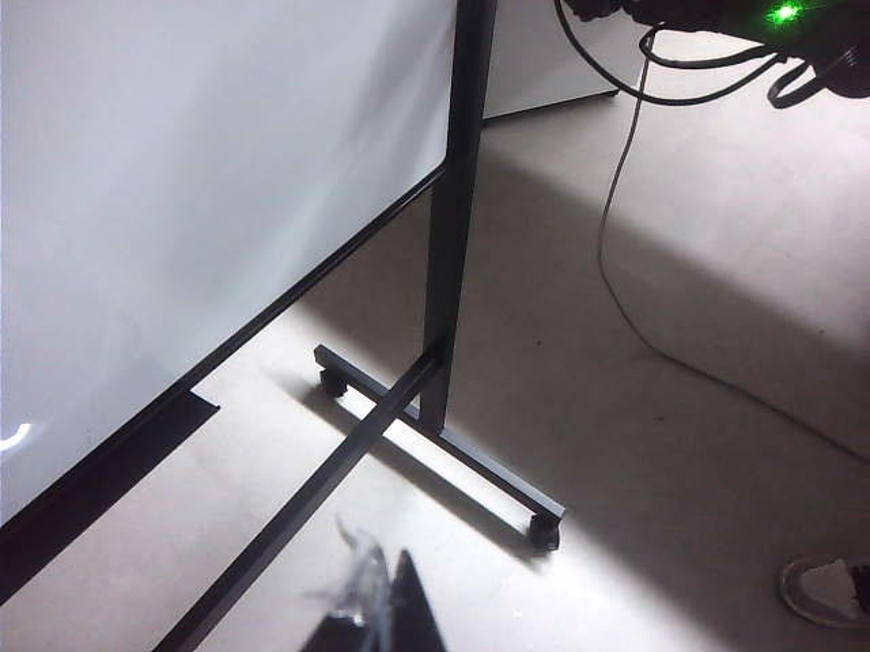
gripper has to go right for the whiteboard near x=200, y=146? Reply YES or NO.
NO

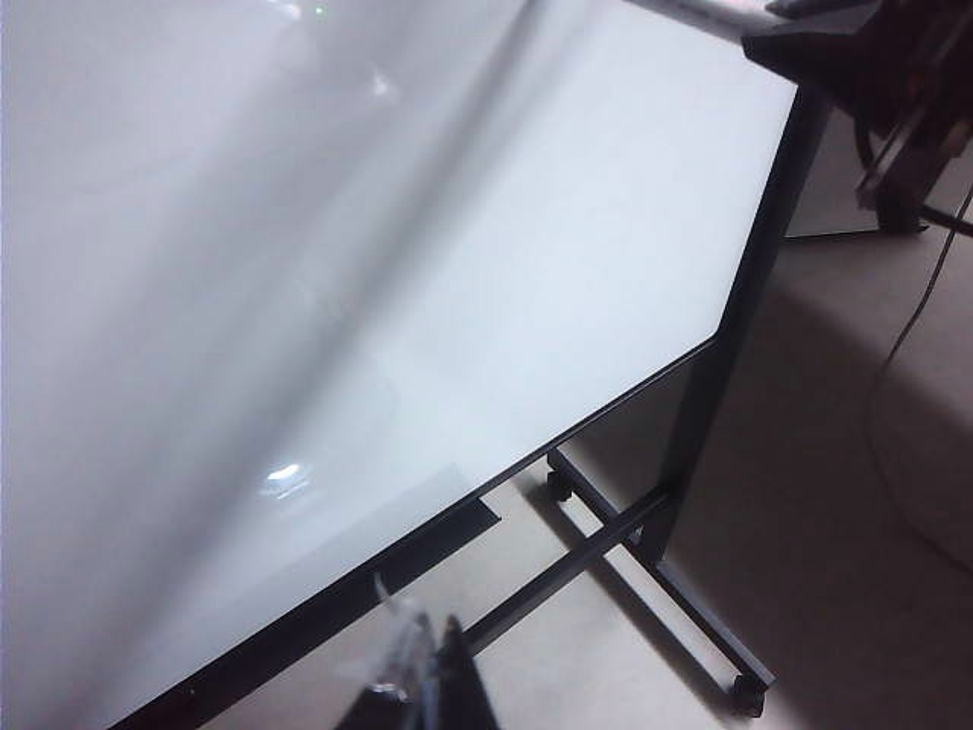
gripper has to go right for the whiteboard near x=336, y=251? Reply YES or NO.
NO

